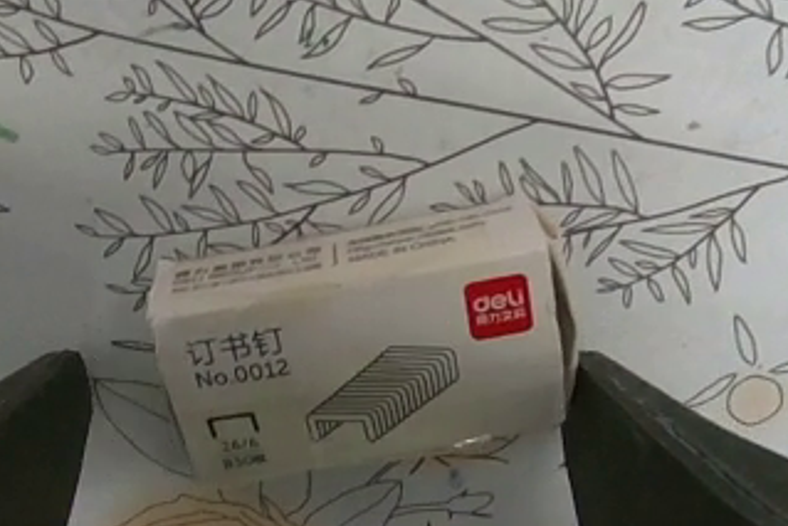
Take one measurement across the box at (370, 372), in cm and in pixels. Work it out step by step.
Actual size ≈ 3.2 cm
Edge pixels: (346, 234), (385, 458)
Size in the image = sqrt((385 - 346)^2 + (458 - 234)^2) = 227 px
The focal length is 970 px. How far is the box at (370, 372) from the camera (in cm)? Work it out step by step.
Depth = focal length * actual size / size in the image = 970 * 3.2 / 227 = 13.7 cm
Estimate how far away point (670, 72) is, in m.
0.135
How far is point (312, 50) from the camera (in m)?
0.134
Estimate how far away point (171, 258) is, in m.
0.146
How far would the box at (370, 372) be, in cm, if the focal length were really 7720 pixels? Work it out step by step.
Depth = focal length * actual size / size in the image = 7720 * 3.2 / 227 = 108.8 cm
